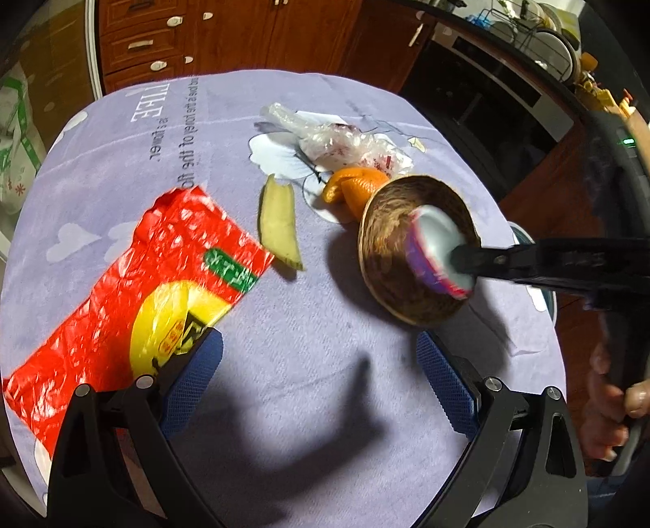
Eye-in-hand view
Compute the depth of the red snack wrapper in camera coordinates.
A: 7.1 cm
B: 2.3 cm
C: 4.0 cm
D: 12.5 cm

D: 12.5 cm

Camera distance of the purple tablecloth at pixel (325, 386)?
A: 74.1 cm
B: 23.6 cm
C: 41.8 cm
D: 13.3 cm

D: 13.3 cm

How wide is the pale fruit peel where the fingers would close on it?
A: 1.3 cm
B: 2.7 cm

B: 2.7 cm

Estimate depth: the pale fruit peel.
A: 29.2 cm
B: 17.1 cm

B: 17.1 cm

